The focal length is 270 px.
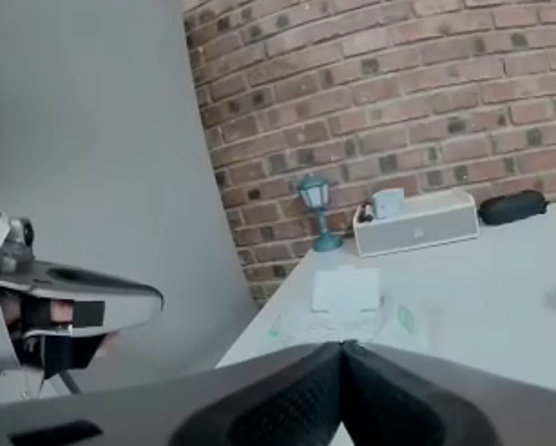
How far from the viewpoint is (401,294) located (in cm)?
36.2

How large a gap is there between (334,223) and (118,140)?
1.667ft

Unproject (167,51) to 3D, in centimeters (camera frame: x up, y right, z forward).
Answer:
(39.8, -28.0, 59.0)

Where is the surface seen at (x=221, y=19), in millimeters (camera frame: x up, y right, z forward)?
(545, -177, 651)

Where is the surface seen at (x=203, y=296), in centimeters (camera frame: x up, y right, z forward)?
(-16.3, -16.8, 61.5)

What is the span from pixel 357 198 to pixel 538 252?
41.2cm

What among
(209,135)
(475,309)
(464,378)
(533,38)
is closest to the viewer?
(464,378)

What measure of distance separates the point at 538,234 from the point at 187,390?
563 millimetres

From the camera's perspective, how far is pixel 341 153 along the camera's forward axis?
0.628m

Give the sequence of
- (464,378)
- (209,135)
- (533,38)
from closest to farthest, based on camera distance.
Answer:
(464,378), (533,38), (209,135)

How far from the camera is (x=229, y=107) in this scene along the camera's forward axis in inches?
28.02

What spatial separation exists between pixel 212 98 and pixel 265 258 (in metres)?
0.468

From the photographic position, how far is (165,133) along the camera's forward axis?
58.1cm

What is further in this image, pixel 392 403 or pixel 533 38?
pixel 533 38

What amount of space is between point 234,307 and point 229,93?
555mm

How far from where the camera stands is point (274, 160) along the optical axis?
701 mm

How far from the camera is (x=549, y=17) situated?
1.079 ft

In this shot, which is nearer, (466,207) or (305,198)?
(466,207)

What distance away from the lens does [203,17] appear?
67.0cm

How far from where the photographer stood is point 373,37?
0.521 meters

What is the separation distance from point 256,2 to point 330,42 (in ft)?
0.782

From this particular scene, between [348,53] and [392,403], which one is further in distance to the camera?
[348,53]

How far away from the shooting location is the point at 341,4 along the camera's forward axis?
52.6cm
